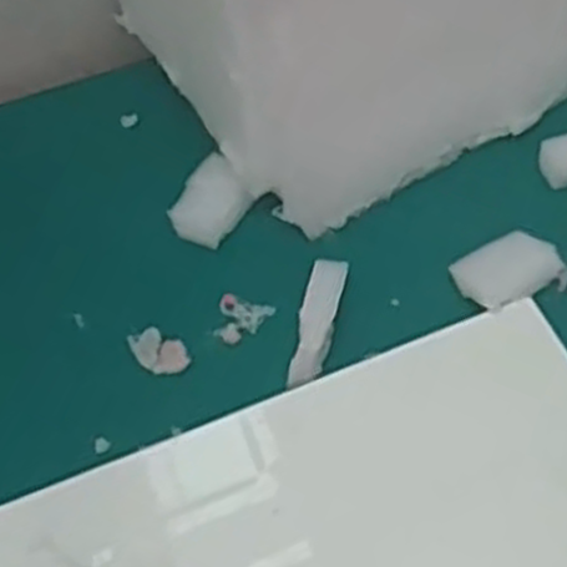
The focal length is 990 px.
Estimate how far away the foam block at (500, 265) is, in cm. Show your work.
Edges: (463, 295), (554, 246)
Real size ~ 5.1 cm
Size in the image = sqrt((554 - 463)**2 + (295 - 246)**2) = 103 px
Depth = focal length * real size / size in the image = 990 * 5.1 / 103 = 49.0 cm
